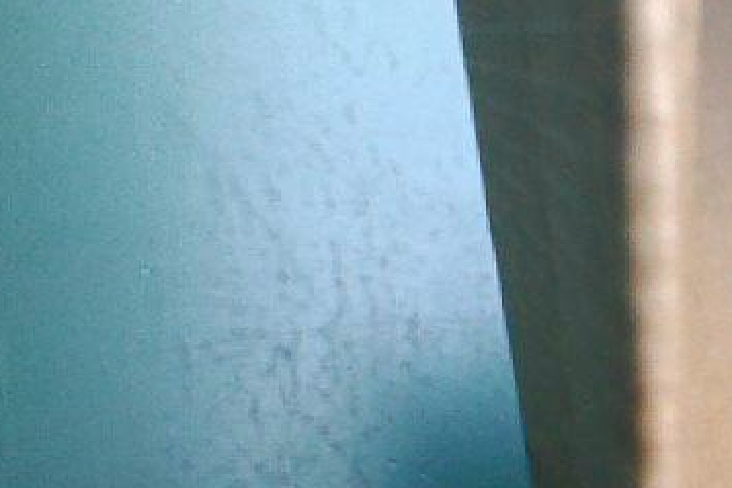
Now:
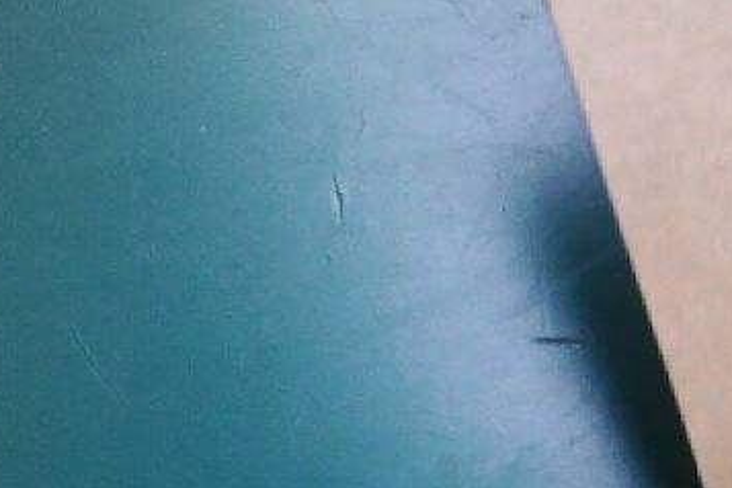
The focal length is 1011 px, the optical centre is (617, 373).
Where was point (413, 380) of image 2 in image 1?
out of view
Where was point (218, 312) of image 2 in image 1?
out of view
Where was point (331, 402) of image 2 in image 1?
out of view
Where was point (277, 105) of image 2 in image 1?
out of view
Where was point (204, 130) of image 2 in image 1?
out of view
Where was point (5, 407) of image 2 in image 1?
out of view
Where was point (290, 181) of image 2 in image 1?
out of view
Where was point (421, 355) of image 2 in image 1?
out of view
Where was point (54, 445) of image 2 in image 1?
out of view
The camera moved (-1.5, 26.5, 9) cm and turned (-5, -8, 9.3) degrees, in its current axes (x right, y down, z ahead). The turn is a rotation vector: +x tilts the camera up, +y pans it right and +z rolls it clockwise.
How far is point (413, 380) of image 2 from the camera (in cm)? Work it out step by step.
In image 1: out of view, so can't triangulate
Estimated depth ~ 19.2 cm
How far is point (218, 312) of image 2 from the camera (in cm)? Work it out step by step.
In image 1: out of view, so can't triangulate
Estimated depth ~ 18.8 cm
